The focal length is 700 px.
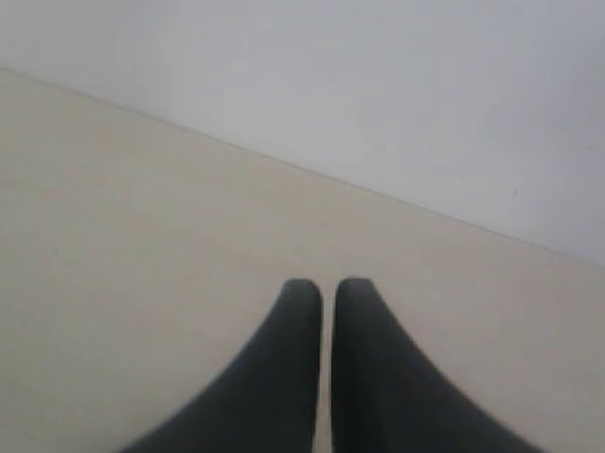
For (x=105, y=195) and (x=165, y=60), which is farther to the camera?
(x=165, y=60)

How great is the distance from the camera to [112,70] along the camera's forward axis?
694 mm

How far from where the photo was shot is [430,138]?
0.670 meters

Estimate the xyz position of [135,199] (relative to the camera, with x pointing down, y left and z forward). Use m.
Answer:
(-0.022, 0.133, 0.572)

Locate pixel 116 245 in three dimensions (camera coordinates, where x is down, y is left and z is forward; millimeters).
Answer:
(13, 131, 512)

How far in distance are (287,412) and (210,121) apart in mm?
645

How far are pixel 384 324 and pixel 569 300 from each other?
579 millimetres

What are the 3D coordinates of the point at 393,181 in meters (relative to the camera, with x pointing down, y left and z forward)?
(-0.045, -0.091, 0.699)

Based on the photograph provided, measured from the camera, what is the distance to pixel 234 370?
0.280 ft

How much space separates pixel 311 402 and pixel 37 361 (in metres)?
0.359

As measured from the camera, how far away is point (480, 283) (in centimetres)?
61.0

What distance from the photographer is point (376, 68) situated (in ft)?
2.116

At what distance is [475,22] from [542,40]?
6.2cm

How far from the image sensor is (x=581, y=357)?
554 mm

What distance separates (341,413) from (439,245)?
0.564 meters

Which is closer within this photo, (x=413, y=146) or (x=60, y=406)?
(x=60, y=406)

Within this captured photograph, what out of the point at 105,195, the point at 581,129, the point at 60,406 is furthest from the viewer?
the point at 581,129

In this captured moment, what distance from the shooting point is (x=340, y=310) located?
10.3 centimetres

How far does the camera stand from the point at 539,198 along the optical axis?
0.681 m

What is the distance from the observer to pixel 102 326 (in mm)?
438

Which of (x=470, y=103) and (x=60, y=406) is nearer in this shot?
(x=60, y=406)

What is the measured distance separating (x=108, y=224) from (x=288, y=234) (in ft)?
0.476

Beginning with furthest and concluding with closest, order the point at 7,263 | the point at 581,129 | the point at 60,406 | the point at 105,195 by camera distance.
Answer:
the point at 581,129
the point at 105,195
the point at 7,263
the point at 60,406
